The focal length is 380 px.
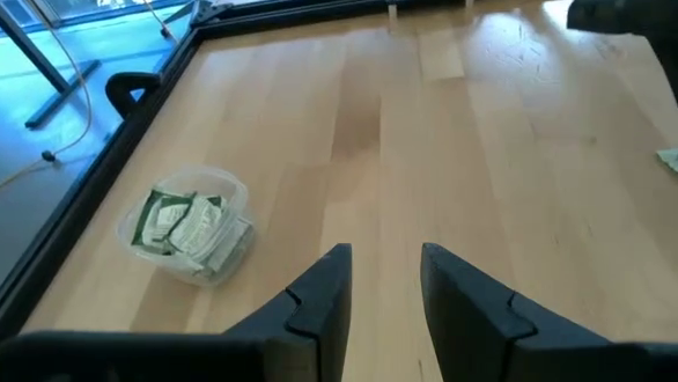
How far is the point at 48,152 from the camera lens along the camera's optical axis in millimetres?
2041

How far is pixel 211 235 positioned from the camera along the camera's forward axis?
0.26 metres

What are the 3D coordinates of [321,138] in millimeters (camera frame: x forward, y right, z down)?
(392, -19, -55)

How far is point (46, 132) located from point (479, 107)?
263.1 cm

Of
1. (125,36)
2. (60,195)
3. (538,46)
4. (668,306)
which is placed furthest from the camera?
(125,36)

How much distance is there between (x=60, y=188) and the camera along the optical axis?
182.1 centimetres

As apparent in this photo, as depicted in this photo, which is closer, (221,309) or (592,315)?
(592,315)

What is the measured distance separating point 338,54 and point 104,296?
0.39 metres

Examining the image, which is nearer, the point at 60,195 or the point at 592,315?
the point at 592,315

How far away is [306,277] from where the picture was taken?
8.2cm

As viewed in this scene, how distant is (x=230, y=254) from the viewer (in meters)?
0.29

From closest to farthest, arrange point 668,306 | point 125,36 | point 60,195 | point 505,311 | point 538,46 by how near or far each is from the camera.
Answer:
point 505,311 < point 668,306 < point 538,46 < point 60,195 < point 125,36

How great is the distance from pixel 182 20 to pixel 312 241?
3.17 meters

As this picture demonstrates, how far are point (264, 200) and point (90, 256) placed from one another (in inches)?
6.44

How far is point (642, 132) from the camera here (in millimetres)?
323

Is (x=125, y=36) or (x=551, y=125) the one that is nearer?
(x=551, y=125)

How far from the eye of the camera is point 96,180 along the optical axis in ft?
1.27

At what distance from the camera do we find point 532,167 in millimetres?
318

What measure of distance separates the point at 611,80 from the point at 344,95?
0.28 metres

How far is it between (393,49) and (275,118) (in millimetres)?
186

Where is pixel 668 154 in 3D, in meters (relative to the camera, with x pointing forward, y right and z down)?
(0.301, 0.269, -0.030)

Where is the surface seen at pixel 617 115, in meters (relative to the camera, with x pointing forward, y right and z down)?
(0.342, 0.258, -0.070)

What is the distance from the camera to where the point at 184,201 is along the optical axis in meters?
0.28
